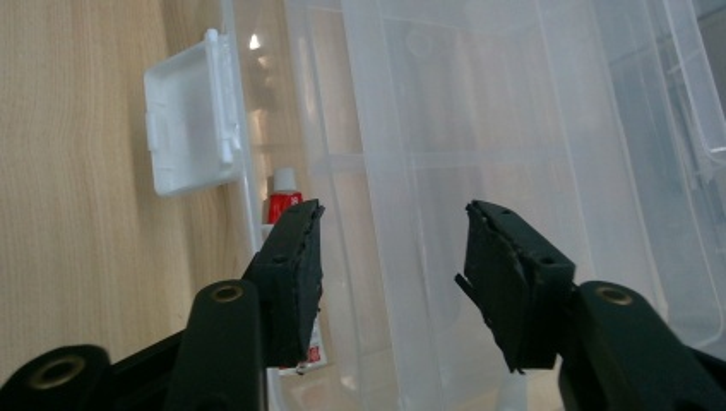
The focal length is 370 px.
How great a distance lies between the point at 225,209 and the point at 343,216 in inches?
3.00

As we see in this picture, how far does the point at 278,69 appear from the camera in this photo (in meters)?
0.269

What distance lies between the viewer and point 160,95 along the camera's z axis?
0.584 ft

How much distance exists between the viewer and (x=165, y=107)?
17.8cm

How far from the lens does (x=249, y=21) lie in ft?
0.872

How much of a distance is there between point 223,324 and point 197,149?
0.126m

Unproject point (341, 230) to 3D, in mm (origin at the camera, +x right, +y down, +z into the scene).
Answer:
(-13, 15, 242)

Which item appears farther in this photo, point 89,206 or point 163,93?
point 89,206

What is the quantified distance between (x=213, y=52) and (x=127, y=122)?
110mm

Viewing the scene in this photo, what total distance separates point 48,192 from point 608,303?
25.4 cm

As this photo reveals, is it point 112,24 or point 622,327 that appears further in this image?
point 112,24

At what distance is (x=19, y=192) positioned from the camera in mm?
195

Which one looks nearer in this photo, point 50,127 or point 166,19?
point 50,127

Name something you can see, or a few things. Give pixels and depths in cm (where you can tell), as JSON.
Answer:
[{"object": "red-and-white tube", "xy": [279, 201]}, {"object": "white latch", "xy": [192, 124], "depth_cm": 17.0}]

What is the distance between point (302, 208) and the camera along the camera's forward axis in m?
0.103

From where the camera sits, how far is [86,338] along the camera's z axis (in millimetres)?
197

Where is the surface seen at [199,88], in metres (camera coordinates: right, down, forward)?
(-0.073, -0.053, 0.166)

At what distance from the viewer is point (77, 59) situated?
0.714 feet
